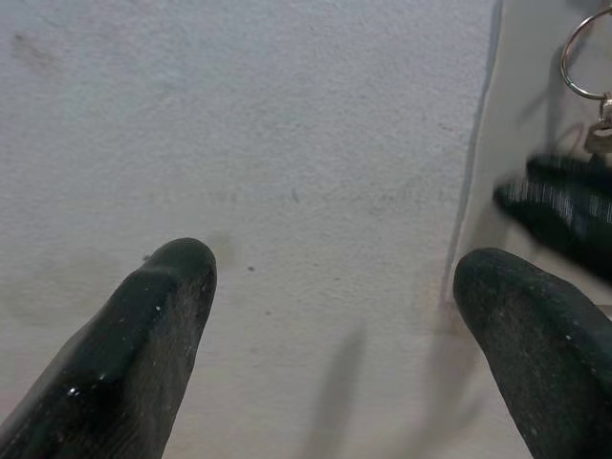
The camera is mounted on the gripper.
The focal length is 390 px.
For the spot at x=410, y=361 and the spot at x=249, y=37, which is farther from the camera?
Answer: spot at x=410, y=361
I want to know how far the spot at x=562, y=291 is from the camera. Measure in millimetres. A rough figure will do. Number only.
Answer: 73
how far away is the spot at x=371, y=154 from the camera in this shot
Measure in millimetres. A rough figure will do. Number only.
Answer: 204
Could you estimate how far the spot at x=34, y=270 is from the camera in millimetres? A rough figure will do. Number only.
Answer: 229
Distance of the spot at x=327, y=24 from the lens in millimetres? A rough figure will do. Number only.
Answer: 177
